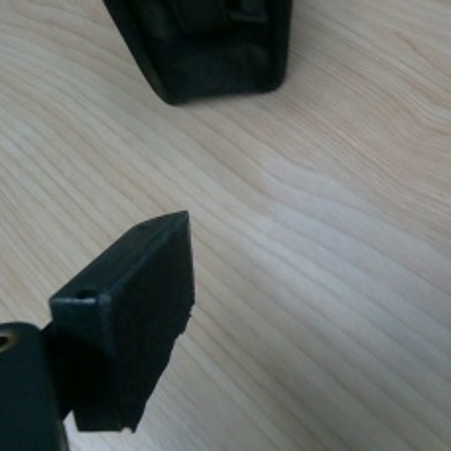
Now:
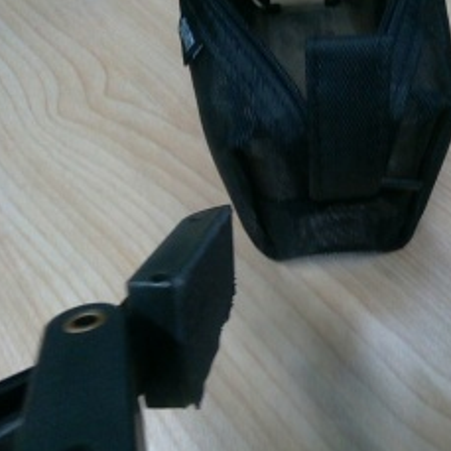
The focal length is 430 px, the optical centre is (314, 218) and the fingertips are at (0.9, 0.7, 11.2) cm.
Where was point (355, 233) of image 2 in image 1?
[231, 71]
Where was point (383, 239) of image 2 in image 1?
[255, 78]
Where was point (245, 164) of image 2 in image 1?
[126, 0]
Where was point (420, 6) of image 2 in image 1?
out of view
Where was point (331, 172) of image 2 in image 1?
[187, 0]
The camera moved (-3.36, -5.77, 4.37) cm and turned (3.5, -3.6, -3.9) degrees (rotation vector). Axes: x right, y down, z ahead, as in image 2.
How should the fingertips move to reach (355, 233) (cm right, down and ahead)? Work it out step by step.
In image 1: (231, 71)
Lens distortion: small
Corrected for the turn = (231, 71) rotated by (-3.5, 3.6, 3.9) degrees = (269, 97)
Parallax in y = 97 - 233 = -136 px
Pixels from centre = 97 - 218 = -121 px
Depth = (focal length · move down - pixels from centre · move ahead) / parallax = (430 · (-5.77) - (-121) · 4.37) / (-136) = (-2481.1 - (-528.77)) / (-136) = -1952.33 / (-136) = 14.4 cm
Right of the camera = (x - centre x) · depth / focal length = (355 - 314) · 14.4 / 430 = 1.4 cm
Down from the camera = (y - centre y) · depth / focal length = (233 - 218) · 14.4 / 430 = 0.5 cm
From the fingertips = (right, down, depth) - fingertips = (1.4, 0.5, 14.4) - (0.9, 0.7, 11.2) = (0.5, -0.2, 3.2) cm
Would closing now pinch that exact spot? no
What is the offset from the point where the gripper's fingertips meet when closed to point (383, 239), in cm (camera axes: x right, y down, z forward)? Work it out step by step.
In image 1: (255, 78)
Lens distortion: small
Corrected for the turn = (255, 78) rotated by (-3.5, 3.6, 3.9) degrees = (292, 105)
Parallax in y = 105 - 239 = -134 px
Pixels from centre = 105 - 218 = -113 px
Depth = (focal length · move down - pixels from centre · move ahead) / parallax = (430 · (-5.77) - (-113) · 4.37) / (-134) = (-2481.1 - (-493.81)) / (-134) = -1987.29 / (-134) = 14.8 cm
Right of the camera = (x - centre x) · depth / focal length = (383 - 314) · 14.8 / 430 = 2.4 cm
Down from the camera = (y - centre y) · depth / focal length = (239 - 218) · 14.8 / 430 = 0.7 cm
From the fingertips = (right, down, depth) - fingertips = (2.4, 0.7, 14.8) - (0.9, 0.7, 11.2) = (1.5, 0.0, 3.6) cm
Would closing now pinch that exact spot? no
